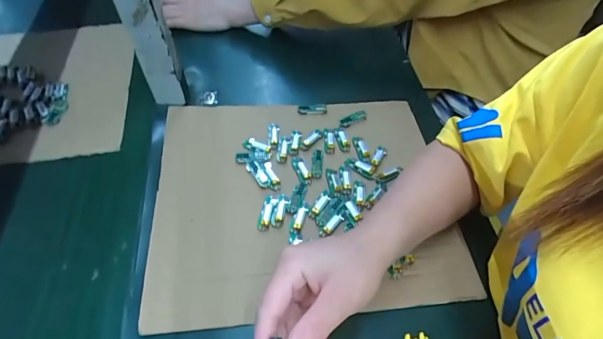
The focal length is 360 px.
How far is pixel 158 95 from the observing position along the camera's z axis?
0.49 meters

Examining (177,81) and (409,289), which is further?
(177,81)

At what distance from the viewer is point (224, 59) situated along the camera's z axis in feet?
1.92

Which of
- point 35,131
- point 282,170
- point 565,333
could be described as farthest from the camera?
point 35,131

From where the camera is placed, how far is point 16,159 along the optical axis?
1.524 feet

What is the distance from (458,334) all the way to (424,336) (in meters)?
0.04

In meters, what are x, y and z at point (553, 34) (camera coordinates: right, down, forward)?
(0.427, -0.228, 0.608)

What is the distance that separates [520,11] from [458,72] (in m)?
0.12

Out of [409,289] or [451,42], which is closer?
[409,289]

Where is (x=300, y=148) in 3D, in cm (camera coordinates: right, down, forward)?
(-0.1, -2.7, 47.3)

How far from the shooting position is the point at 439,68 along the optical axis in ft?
2.07

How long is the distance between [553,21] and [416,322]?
54.9cm

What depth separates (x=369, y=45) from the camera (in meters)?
0.60

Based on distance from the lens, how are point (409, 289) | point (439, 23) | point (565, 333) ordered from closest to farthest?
point (565, 333), point (409, 289), point (439, 23)

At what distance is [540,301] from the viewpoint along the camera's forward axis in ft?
0.79

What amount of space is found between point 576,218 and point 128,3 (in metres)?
0.44

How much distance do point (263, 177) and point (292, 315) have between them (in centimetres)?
19.9

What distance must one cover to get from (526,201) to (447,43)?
1.262 feet

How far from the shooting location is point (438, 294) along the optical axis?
0.37m

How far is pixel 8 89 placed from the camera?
0.54 meters

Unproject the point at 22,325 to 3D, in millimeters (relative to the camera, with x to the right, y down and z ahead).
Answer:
(-279, 156, 360)

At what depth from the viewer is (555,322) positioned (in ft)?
0.74

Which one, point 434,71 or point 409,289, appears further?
point 434,71
